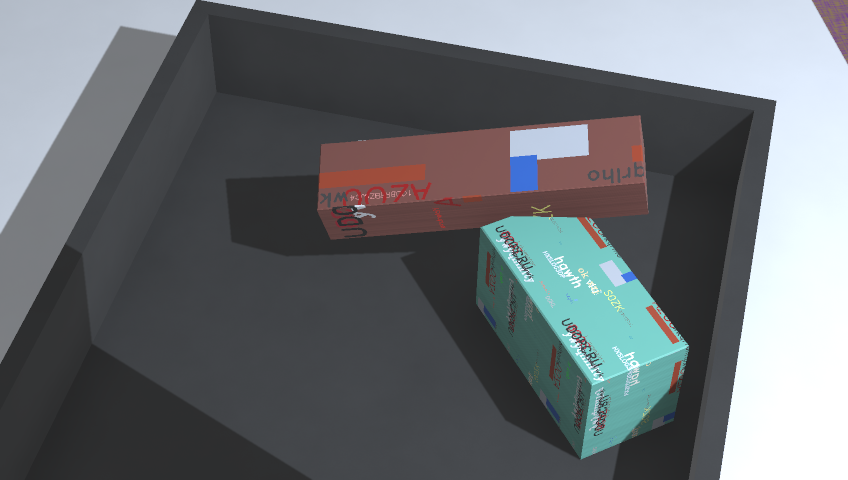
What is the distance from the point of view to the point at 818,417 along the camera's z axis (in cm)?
98.9

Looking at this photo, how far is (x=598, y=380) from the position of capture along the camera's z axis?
0.908m

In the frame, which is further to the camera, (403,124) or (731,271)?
(403,124)

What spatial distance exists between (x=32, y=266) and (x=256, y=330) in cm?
16.0

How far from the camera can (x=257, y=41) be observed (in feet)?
3.686

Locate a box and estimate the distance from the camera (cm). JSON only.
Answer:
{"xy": [580, 328], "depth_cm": 93.3}

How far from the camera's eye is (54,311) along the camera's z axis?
0.941m

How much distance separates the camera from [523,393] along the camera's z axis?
0.992 m

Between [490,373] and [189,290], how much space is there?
0.662ft

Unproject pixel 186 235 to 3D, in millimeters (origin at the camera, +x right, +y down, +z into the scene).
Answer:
(-157, -3, 1075)

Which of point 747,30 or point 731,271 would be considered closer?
point 731,271

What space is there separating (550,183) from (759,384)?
0.604 ft

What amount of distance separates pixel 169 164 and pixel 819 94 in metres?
0.470

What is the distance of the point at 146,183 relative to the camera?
105.7cm

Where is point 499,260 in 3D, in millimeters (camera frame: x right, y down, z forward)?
(45, 12, 975)

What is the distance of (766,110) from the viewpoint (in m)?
1.060

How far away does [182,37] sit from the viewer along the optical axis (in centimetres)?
110.0

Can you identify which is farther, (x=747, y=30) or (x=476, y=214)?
(x=747, y=30)
